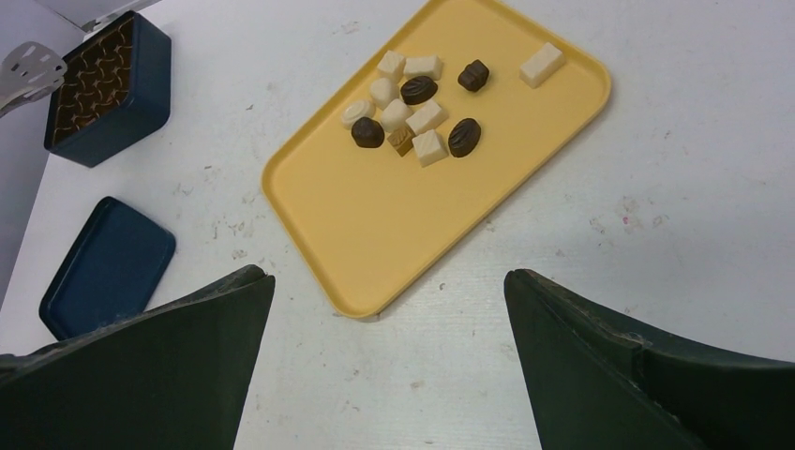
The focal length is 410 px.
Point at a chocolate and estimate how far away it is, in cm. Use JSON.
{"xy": [418, 89], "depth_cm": 39.5}
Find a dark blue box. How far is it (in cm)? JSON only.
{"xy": [112, 100], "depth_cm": 58.3}
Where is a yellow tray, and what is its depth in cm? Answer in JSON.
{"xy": [376, 213], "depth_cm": 38.8}
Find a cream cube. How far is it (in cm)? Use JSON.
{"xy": [547, 60], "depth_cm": 34.6}
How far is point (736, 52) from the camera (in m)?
0.303
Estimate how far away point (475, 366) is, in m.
0.312
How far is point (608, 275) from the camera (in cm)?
29.3
